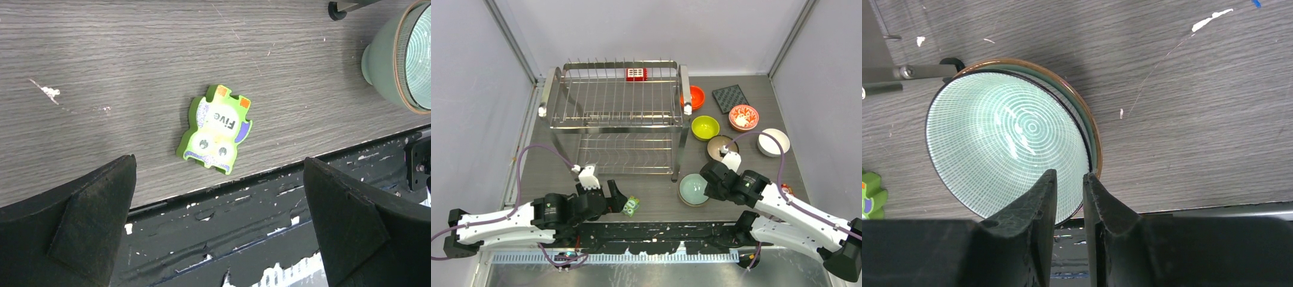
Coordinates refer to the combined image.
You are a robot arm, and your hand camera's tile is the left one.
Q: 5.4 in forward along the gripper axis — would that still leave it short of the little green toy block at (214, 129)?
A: no
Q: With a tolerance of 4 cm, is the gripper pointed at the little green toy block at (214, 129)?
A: no
